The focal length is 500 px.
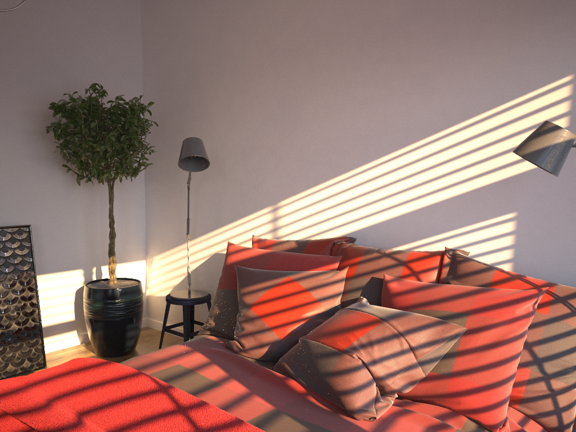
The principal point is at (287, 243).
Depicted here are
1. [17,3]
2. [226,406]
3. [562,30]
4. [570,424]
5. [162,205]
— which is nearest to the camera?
[226,406]

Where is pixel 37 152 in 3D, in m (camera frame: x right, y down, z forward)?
(-1.83, -0.67, 3.64)

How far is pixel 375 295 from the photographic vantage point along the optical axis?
2530 millimetres

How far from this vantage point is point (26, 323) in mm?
3456

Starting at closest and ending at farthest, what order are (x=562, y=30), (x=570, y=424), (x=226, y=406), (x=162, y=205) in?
(x=226, y=406)
(x=570, y=424)
(x=562, y=30)
(x=162, y=205)

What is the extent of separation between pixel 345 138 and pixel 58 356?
8.75 ft

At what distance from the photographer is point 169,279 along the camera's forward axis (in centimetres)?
429

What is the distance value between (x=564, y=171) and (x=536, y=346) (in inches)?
33.7

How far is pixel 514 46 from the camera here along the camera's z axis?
2422 millimetres

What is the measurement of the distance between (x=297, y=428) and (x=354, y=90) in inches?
80.7

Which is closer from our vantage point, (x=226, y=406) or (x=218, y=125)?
(x=226, y=406)

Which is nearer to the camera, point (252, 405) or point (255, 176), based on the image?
point (252, 405)

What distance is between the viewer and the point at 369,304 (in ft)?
8.27

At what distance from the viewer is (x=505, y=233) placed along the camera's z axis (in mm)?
2530

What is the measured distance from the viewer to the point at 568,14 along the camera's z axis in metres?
2.27

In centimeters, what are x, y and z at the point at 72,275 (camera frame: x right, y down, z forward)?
(-171, 25, 395)

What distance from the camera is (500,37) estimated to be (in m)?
2.46

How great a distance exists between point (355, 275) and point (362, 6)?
5.17 feet

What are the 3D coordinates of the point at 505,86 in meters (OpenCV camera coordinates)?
(1.08, -0.78, 2.46)

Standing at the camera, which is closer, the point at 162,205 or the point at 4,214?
the point at 4,214

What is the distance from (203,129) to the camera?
12.6 ft

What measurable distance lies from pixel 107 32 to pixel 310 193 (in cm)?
220

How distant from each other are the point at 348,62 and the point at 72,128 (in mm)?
1897
